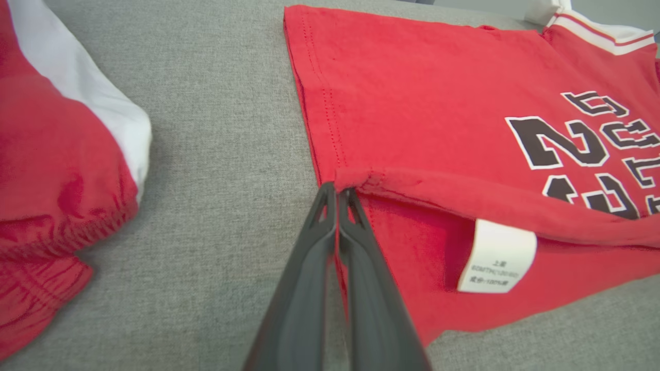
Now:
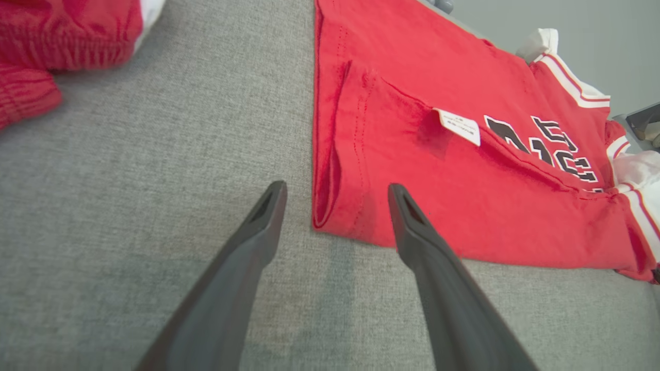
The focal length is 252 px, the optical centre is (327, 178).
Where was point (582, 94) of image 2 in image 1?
[616, 40]
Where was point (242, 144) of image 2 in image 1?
[258, 254]
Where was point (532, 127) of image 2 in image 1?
[566, 107]
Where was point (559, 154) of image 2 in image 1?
[606, 128]
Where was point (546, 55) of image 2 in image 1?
[559, 15]
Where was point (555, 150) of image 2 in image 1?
[600, 124]
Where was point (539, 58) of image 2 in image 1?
[552, 22]
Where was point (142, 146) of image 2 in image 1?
[170, 289]
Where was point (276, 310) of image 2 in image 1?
out of view
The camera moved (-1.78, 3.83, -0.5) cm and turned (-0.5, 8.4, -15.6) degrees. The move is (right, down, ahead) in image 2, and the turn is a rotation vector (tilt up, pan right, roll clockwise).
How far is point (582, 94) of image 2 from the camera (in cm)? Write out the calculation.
Same point in image 1: (616, 40)
Lens distortion: too large to triangulate
Depth ≈ 29.0 cm
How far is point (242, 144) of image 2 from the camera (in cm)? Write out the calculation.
Same point in image 1: (258, 254)
Lens distortion: small
With the camera's turn undone = (258, 254) rotated by (0.5, -8.4, 15.6) degrees = (198, 228)
Shift in y = 228 − 144 = 84 px
Pixels from centre = 228 − 178 = 50 px
Depth = (focal length × move down − pixels from centre × move ahead) ÷ shift = (252 × 3.83 − 50 × (-0.5)) ÷ 84 = (965.16 − (-25)) ÷ 84 = 990.16 ÷ 84 = 11.8 cm
